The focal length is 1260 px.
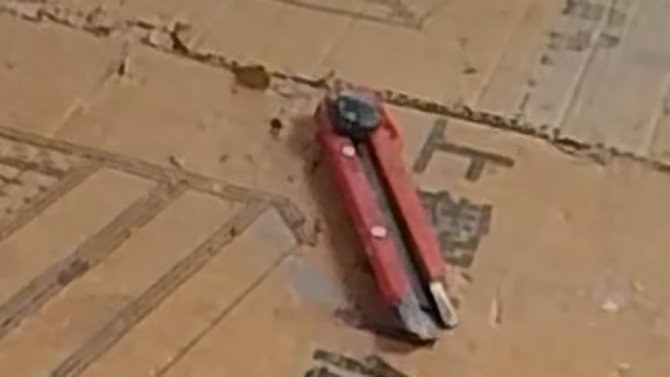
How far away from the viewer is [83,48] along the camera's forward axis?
1.922ft

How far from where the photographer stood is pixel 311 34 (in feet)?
1.974

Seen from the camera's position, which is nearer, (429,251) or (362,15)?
(429,251)

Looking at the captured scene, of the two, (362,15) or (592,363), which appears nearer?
(592,363)

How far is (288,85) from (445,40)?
0.282 ft

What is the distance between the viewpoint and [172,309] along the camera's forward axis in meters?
0.458

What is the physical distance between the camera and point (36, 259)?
18.58 inches

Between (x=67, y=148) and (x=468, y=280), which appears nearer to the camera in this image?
(x=468, y=280)

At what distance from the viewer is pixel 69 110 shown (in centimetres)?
54.6

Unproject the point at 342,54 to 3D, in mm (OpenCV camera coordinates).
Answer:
(3, -62, 584)

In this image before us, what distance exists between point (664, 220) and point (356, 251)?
4.75 inches

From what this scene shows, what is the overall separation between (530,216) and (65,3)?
10.18 inches

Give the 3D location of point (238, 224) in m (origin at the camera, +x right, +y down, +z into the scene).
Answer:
(-0.037, 0.014, 0.492)

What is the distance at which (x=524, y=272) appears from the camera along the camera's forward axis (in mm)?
479

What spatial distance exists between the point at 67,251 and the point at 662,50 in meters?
0.293

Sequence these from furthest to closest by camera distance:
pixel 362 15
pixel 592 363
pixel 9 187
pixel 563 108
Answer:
1. pixel 362 15
2. pixel 563 108
3. pixel 9 187
4. pixel 592 363

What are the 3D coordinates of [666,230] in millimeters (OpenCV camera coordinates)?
(125, 16, 497)

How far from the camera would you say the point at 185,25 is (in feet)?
1.952

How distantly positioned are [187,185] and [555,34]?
198mm

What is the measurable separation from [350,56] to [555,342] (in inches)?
7.22

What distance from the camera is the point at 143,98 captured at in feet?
1.827

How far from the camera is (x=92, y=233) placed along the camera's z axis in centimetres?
48.8

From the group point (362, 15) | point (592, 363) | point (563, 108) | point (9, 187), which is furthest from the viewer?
point (362, 15)
